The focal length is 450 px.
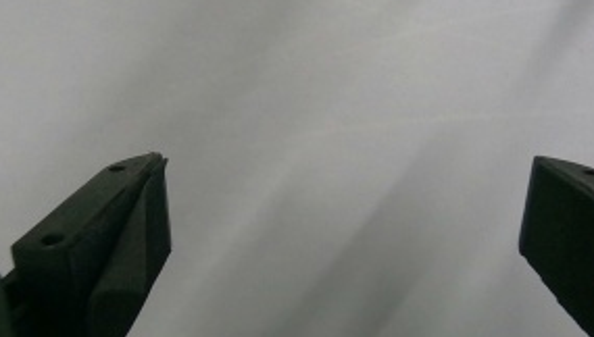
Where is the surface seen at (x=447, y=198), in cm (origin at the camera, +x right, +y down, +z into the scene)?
(4.4, 0.9, 13.3)

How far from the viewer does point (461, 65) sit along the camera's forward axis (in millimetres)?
136

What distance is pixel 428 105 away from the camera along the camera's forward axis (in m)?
0.136

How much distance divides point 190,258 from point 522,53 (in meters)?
0.118

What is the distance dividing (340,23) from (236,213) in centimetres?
6.6

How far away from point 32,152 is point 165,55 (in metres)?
0.051

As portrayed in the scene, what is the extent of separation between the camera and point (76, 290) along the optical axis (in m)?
0.065

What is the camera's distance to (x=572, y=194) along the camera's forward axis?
0.081 metres

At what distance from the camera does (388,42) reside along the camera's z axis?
0.138m

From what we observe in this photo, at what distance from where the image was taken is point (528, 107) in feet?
0.441

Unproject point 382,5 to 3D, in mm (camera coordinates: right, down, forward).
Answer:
(27, -51, 139)

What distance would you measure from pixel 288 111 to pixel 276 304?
0.188 feet

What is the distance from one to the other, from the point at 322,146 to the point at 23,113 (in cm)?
9.3

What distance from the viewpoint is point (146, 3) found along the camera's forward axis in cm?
14.2

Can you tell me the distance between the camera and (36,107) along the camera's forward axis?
0.460ft

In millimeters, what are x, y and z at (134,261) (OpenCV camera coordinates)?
(-27, 16, 76)

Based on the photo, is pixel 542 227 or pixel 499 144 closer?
pixel 542 227

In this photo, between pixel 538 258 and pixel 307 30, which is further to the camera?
pixel 307 30

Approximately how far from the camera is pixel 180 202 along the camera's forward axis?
0.447ft
